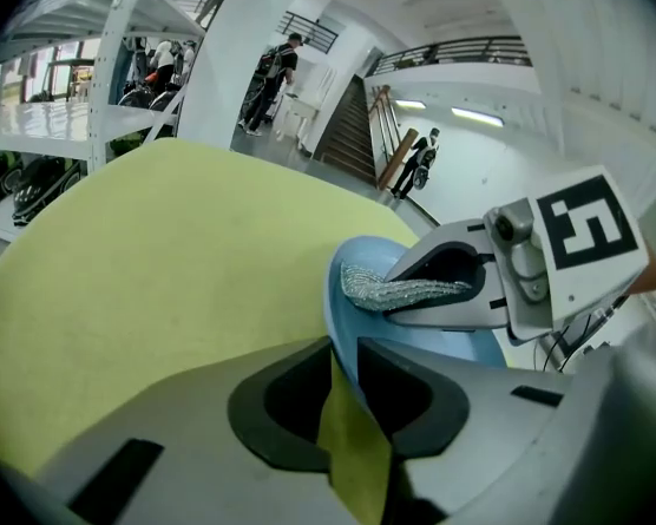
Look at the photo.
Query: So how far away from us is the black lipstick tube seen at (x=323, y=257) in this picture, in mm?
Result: Not in view.
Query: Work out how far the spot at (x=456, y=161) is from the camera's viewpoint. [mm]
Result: 2909 millimeters.
